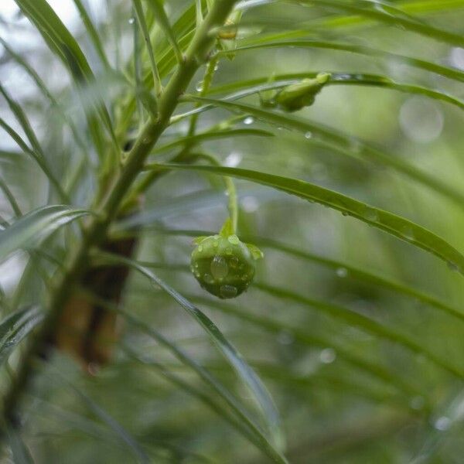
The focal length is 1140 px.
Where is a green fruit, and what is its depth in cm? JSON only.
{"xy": [223, 264], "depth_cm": 39.4}
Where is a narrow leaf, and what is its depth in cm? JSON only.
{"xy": [217, 341], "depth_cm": 36.1}
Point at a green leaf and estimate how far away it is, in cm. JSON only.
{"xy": [315, 340], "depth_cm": 49.4}
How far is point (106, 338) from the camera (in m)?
0.525
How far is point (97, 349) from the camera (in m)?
0.532
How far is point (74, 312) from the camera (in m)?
0.511
